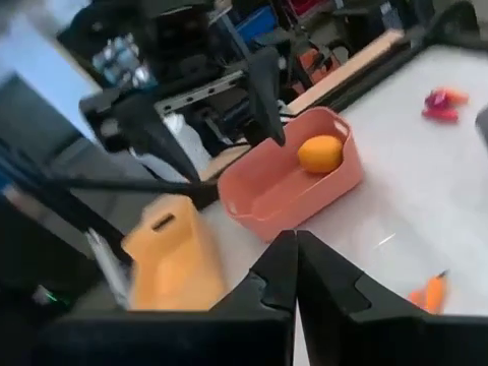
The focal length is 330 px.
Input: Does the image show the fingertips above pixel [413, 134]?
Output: No.
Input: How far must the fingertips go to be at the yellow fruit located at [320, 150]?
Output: 15.3 inches.
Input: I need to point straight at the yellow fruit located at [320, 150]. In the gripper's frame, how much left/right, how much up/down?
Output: Right 2.7 inches / down 2.7 inches.
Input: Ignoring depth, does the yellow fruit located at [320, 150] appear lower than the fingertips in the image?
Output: No.
